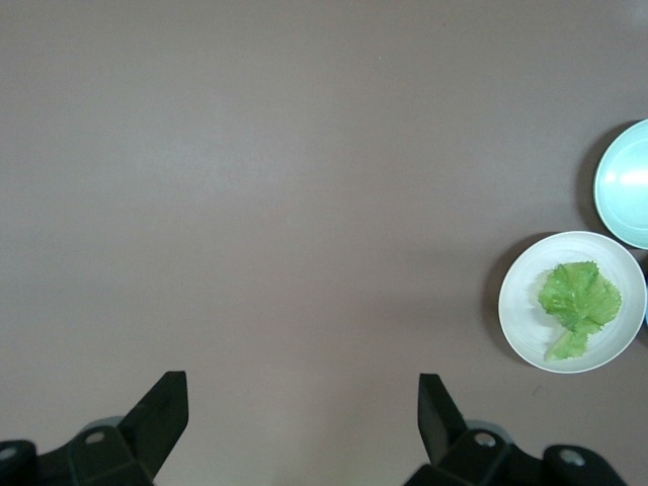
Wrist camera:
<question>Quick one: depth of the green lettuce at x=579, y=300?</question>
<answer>606 mm</answer>
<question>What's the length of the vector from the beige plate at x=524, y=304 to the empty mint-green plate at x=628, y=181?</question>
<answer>240 mm</answer>
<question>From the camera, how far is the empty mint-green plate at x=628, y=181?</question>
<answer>592 mm</answer>
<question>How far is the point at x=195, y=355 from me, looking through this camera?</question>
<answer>660 mm</answer>
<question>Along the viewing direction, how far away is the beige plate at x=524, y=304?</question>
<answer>624 mm</answer>
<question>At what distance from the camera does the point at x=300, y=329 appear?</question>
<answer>648 mm</answer>
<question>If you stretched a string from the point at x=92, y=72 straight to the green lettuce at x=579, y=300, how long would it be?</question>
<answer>841 mm</answer>
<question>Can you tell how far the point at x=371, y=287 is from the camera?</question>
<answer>636 mm</answer>
